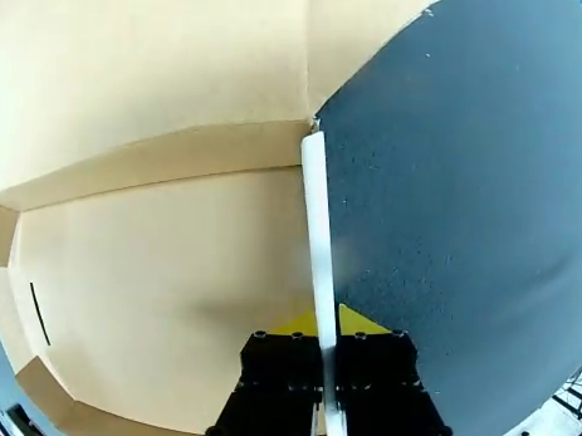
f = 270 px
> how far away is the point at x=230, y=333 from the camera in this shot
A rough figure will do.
11 centimeters or so.
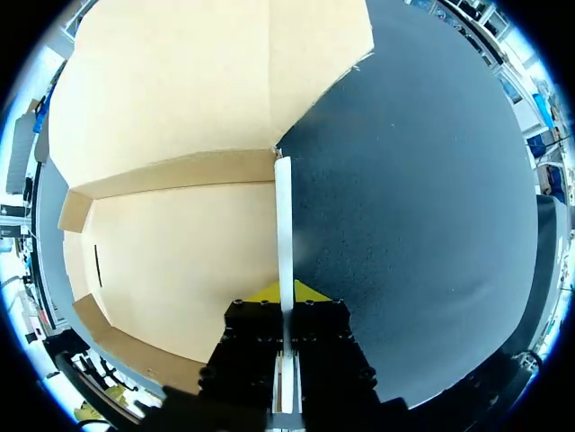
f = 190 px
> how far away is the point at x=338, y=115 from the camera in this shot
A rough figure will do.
12 centimeters or so.
